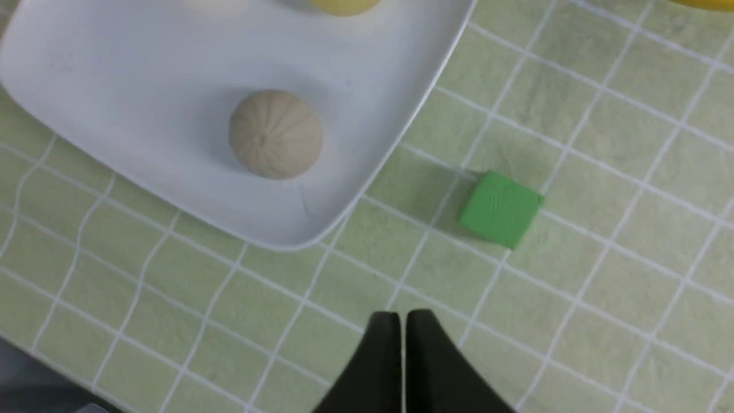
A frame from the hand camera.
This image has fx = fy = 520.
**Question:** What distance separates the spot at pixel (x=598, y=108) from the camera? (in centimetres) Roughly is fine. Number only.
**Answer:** 30

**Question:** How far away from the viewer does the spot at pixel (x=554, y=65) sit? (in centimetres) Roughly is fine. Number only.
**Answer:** 31

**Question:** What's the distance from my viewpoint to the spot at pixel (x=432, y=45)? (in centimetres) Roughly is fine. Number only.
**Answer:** 30

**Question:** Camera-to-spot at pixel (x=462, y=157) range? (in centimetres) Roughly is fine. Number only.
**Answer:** 32

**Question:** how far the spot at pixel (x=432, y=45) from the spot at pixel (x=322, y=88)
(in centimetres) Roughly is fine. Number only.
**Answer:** 7

